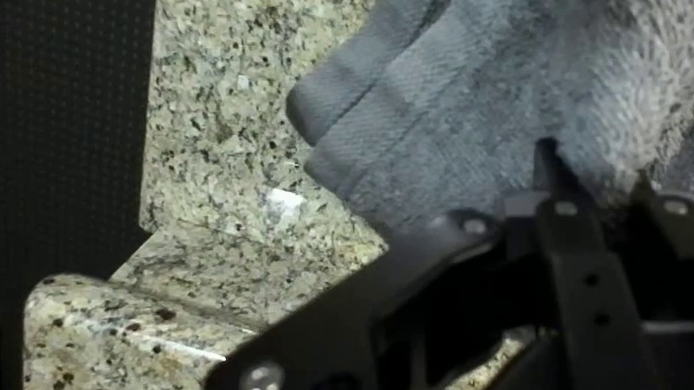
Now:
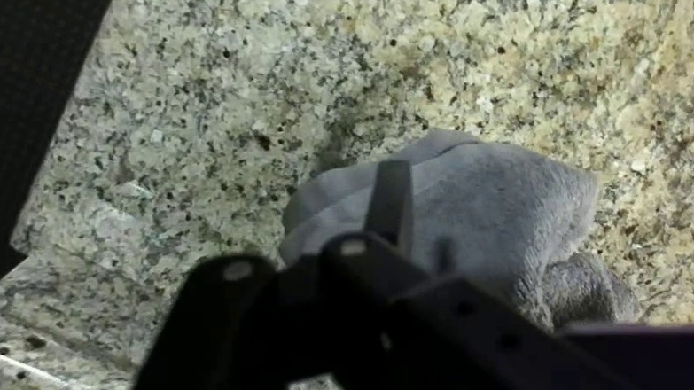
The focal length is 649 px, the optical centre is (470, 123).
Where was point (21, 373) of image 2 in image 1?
[156, 347]
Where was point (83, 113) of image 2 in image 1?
[167, 74]
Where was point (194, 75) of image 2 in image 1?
[263, 4]
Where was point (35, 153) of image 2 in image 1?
hidden
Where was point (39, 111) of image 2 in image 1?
hidden
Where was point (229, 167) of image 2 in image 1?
hidden
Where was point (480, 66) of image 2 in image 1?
out of view
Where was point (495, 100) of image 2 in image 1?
out of view
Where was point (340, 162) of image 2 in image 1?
hidden
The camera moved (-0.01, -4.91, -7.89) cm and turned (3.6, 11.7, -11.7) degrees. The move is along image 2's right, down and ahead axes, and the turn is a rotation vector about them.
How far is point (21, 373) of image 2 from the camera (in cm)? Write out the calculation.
In image 1: (156, 347)
Lens distortion: small
Without the rotation = (156, 347) rotated by (-3.6, -11.7, 11.7) degrees = (-91, 334)
Shift in x = -91 - 21 = -112 px
Pixels from centre = -91 - 470 = -561 px
Depth = (focal length * move right - pixels from centre * move ahead) / shift = (649 * (-0.01) - (-561) * (-7.89)) / (-112) = (-6.49 - 4426.29) / (-112) = -4432.78 / (-112) = 39.6 cm
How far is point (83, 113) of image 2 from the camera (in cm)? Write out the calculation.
In image 1: (167, 74)
Lens distortion: small
Without the rotation = (167, 74) rotated by (-3.6, -11.7, 11.7) degrees = (4, 29)
Shift in y = 29 - 113 = -84 px
Pixels from centre = 29 - 123 = -94 px
Depth = (focal length * move down - pixels from centre * move ahead) / shift = (649 * (-4.91) - (-94) * (-7.89)) / (-84) = (-3186.59 - 741.66) / (-84) = -3928.25 / (-84) = 46.8 cm
